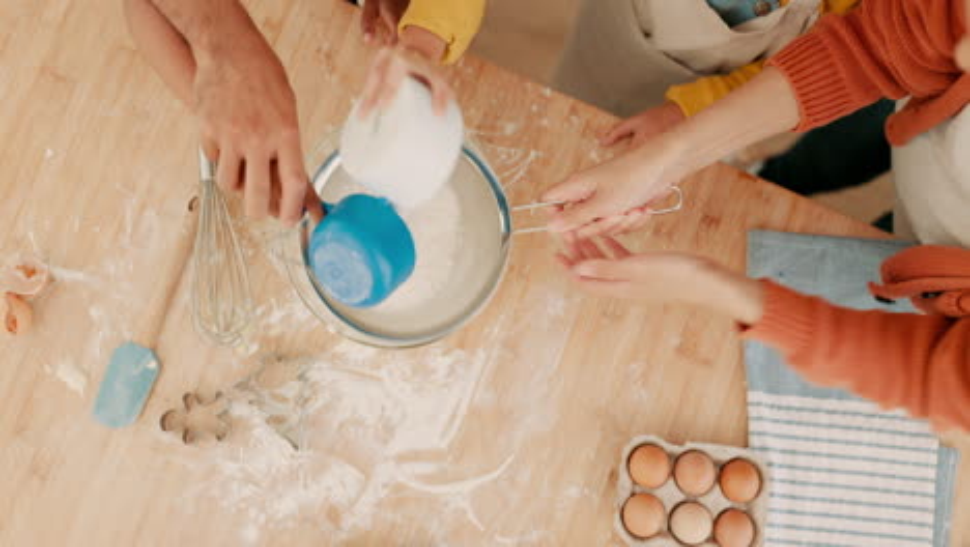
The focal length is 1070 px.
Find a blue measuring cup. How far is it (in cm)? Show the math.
Position in the image: (361, 251)
Edge pixels: (359, 307), (363, 195)
Span in the image = sqrt((363 - 359)**2 + (307 - 195)**2) = 112 px
Actual span ~ 9.0 cm
Depth = focal length * actual span / span in the image = 1070 * 9.0 / 112 = 86.0 cm
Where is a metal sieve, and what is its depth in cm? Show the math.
Position in the image: (461, 276)
Edge pixels: (299, 293), (676, 189)
Span in the image = sqrt((676 - 299)**2 + (293 - 189)**2) = 391 px
Actual span ~ 36.8 cm
Depth = focal length * actual span / span in the image = 1070 * 36.8 / 391 = 100.7 cm
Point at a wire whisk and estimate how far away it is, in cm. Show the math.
Position in the image: (218, 268)
Edge pixels: (200, 150), (226, 344)
Span in the image = sqrt((226 - 200)**2 + (344 - 150)**2) = 196 px
Actual span ~ 18.9 cm
Depth = focal length * actual span / span in the image = 1070 * 18.9 / 196 = 103.2 cm
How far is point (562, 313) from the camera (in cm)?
104.9
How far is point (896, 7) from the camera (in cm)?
91.2
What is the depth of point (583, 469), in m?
1.034
